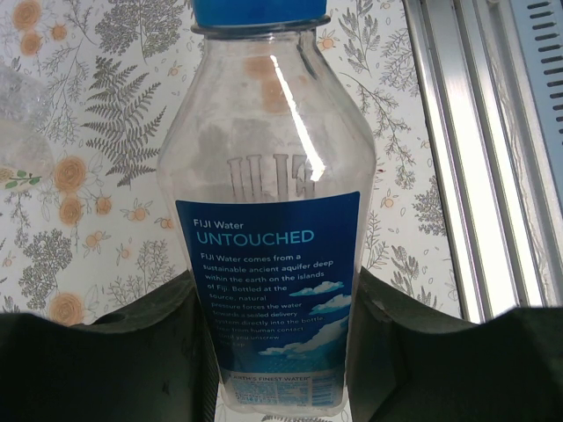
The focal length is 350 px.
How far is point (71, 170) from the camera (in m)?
0.374
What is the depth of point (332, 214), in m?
0.075
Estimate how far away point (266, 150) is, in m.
0.072
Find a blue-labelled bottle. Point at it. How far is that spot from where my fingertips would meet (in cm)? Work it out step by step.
Where the fingertips would meet: pixel (281, 255), depth ≈ 14.9 cm
Blue-labelled bottle: pixel (273, 176), depth ≈ 7.2 cm
Ahead = object depth - fingertip depth = 7.2 - 14.9 = -7.7 cm
Right of the fingertips ≈ -0.2 cm
Down from the fingertips ≈ -2.6 cm
Total distance = sqrt(ahead^2 + right^2 + down^2) = sqrt((-7.7)^2 + (-0.2)^2 + (-2.6)^2) = 8.1 cm
